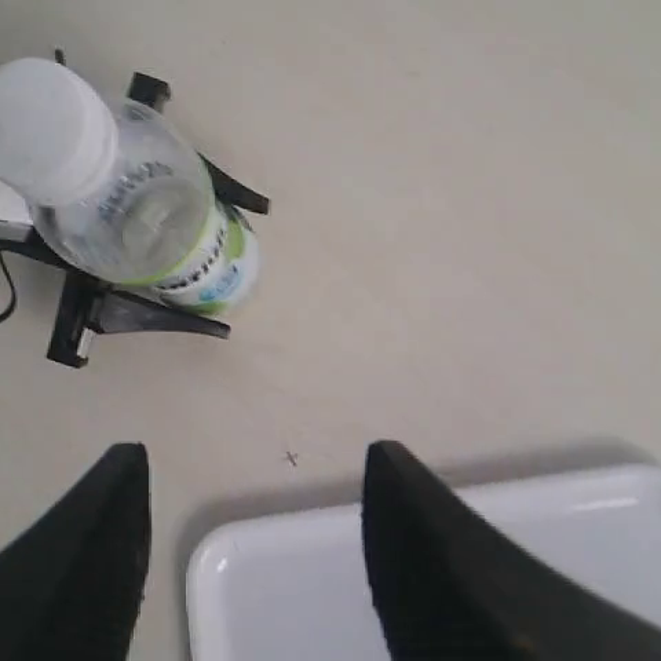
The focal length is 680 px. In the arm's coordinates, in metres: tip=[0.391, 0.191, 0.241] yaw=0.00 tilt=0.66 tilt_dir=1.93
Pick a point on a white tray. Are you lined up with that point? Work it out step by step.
White tray: pixel (288, 596)
Going straight down, the gripper lands at: (373, 488)
Error right in the picture ≈ -0.046 m
Error up in the picture ≈ -0.056 m
Picture right, in the arm's axes = (cos(yaw), sin(yaw)) = (cos(0.00), sin(0.00)) = (1.000, 0.000)
Picture up, in the arm's axes = (-sin(yaw), cos(yaw)) = (0.000, 1.000)
Move = error right × picture right + error up × picture up = -0.046 × (1.000, 0.000) + (-0.056) × (0.000, 1.000) = (-0.046, -0.056) m
New position = tip + move = (0.391, 0.191) + (-0.046, -0.056) = (0.345, 0.135) m
Distance to move = √((-0.046)² + (-0.056)²) = 0.072 m
Lined up (within 0.02 m)? 0.072 ≥ 0.02, so no
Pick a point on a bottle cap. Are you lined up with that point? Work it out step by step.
Bottle cap: pixel (43, 127)
Going straight down, the gripper lands at: (373, 488)
Error right in the picture ≈ -0.077 m
Error up in the picture ≈ 0.104 m
Picture right, in the arm's axes = (cos(yaw), sin(yaw)) = (cos(0.00), sin(0.00)) = (1.000, 0.000)
Picture up, in the arm's axes = (-sin(yaw), cos(yaw)) = (0.000, 1.000)
Move = error right × picture right + error up × picture up = -0.077 × (1.000, 0.000) + 0.104 × (0.000, 1.000) = (-0.077, 0.104) m
New position = tip + move = (0.391, 0.191) + (-0.077, 0.104) = (0.314, 0.295) m
Distance to move = √((-0.077)² + 0.104²) = 0.129 m
Lined up (within 0.02 m)? 0.129 ≥ 0.02, so no
